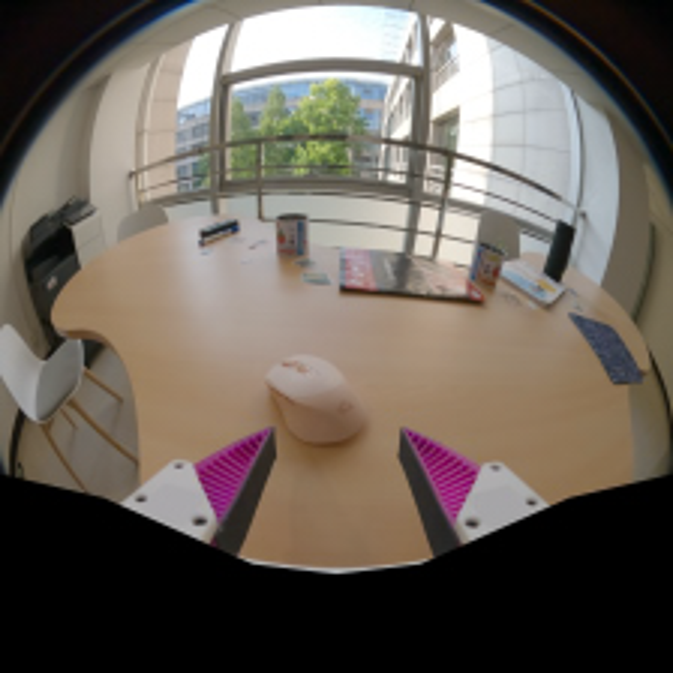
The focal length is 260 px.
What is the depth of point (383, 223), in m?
1.752
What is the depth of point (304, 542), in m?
0.151
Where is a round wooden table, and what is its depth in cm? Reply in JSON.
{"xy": [181, 331], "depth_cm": 33.6}
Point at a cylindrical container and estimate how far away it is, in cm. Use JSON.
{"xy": [292, 232], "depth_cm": 52.3}
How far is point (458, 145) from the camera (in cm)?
135.8
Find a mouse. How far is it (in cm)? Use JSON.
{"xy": [313, 398], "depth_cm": 22.1}
